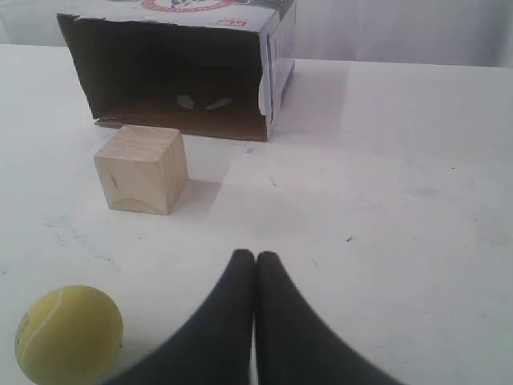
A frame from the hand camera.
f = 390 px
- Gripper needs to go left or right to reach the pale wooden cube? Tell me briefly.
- Left, I think.
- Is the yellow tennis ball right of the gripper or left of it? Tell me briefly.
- That's left.
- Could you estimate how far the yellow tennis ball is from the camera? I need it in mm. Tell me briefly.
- Depth: 227 mm.
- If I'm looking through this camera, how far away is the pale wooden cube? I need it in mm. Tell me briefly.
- Looks like 349 mm.
